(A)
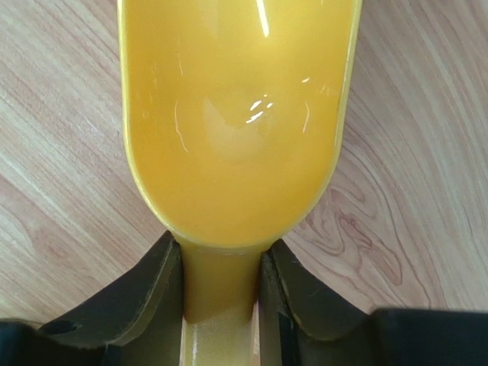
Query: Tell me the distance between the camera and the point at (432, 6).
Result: 0.157 metres
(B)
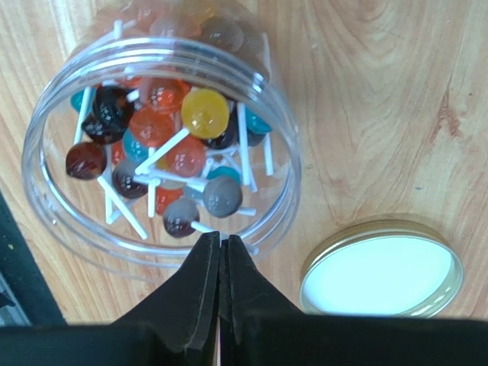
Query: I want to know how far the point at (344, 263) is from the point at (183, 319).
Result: 0.179 metres
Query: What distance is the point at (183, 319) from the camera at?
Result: 0.077 metres
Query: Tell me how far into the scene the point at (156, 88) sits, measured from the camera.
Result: 0.126 metres
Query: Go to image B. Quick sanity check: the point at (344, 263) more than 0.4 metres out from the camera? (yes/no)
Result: no
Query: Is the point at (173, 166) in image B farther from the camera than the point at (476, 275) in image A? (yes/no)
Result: no
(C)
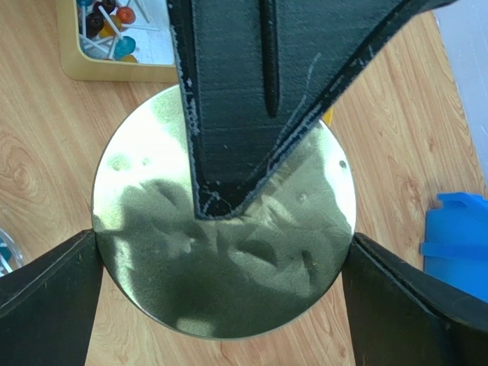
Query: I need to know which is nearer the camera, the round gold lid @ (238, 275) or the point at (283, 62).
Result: the point at (283, 62)
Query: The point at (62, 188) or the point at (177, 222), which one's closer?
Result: the point at (177, 222)
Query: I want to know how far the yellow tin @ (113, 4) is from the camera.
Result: 0.342 metres
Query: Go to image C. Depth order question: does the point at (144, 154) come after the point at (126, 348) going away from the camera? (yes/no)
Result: no
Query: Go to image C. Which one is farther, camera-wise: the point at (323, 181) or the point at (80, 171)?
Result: the point at (80, 171)
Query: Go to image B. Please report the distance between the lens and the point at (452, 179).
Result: 0.214 metres
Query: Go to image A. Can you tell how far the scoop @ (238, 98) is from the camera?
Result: 0.120 metres
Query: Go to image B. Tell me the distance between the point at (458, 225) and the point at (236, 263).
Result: 0.165 metres
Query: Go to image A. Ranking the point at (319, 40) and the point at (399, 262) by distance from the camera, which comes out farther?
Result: the point at (399, 262)
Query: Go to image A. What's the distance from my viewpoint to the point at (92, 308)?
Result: 0.083 metres
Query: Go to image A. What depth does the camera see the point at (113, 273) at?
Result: 0.204 metres
